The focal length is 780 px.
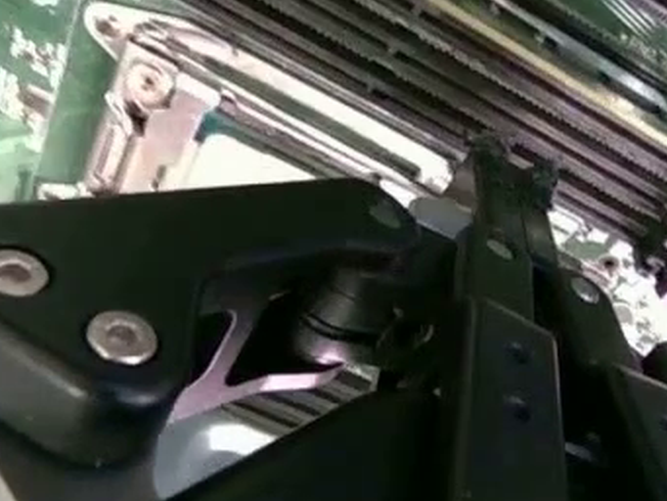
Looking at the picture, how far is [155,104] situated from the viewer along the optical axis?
175 millimetres

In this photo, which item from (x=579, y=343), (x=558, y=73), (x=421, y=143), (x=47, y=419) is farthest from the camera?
(x=421, y=143)

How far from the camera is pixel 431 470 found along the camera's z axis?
75 mm

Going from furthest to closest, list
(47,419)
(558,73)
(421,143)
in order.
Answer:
(421,143) → (558,73) → (47,419)

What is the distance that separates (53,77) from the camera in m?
0.181

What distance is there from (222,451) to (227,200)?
0.171 meters

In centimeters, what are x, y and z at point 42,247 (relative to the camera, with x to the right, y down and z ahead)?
(-2.9, 0.0, 8.2)

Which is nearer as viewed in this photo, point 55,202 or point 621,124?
point 55,202

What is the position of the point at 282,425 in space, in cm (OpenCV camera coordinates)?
(-1.5, 5.5, 24.7)

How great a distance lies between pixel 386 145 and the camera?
172mm

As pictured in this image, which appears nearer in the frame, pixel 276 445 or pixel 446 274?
pixel 276 445

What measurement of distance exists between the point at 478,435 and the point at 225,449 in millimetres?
193

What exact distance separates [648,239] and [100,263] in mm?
127

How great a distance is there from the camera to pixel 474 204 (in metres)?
0.134

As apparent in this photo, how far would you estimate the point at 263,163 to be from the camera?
0.176m

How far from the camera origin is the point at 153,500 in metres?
0.074

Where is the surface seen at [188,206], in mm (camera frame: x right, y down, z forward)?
(-17, -5, 96)

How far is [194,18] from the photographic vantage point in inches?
6.47

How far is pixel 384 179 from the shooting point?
0.177 m

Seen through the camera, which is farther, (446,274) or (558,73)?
(558,73)

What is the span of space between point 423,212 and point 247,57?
0.193ft

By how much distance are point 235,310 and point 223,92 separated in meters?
0.084

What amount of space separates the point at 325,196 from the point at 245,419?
157mm
